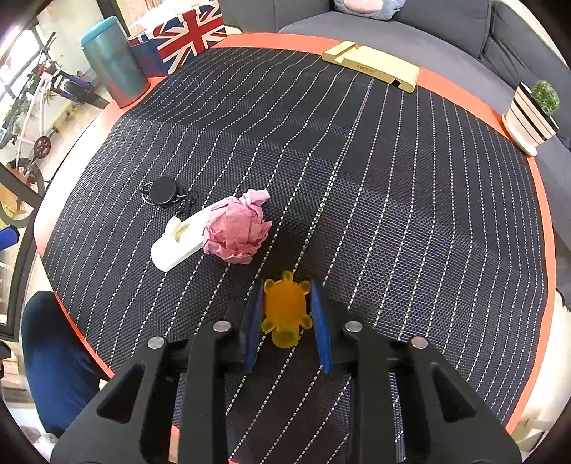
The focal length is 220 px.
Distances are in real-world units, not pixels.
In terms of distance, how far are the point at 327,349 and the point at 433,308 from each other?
3.80 inches

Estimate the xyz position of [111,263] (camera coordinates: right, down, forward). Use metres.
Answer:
(-0.149, 0.027, 0.143)

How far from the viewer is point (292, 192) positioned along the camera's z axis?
5.92 inches

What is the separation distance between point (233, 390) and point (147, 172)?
194 mm

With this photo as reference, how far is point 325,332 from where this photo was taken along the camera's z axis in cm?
7.9

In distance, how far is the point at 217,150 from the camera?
0.556ft

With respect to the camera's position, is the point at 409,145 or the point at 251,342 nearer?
the point at 251,342

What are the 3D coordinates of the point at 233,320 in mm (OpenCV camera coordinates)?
(-21, 36, 82)

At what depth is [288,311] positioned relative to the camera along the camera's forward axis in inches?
4.39

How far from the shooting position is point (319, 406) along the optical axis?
102 millimetres

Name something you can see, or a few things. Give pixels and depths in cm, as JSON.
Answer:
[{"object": "crumpled pink paper ball", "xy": [237, 228], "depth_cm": 11.1}, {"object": "striped mat", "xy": [392, 214], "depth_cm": 14.1}, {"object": "black key reel", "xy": [163, 191], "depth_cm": 15.1}, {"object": "small translucent orange turtle", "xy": [285, 310], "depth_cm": 11.2}]

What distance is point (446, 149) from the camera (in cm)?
16.4

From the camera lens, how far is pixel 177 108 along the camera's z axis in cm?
20.6

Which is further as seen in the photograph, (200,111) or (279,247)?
(200,111)

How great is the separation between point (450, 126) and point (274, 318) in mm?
265

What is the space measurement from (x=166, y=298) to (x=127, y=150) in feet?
0.583

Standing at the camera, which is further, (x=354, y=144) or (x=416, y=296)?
(x=354, y=144)

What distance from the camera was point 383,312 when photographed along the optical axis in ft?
0.395
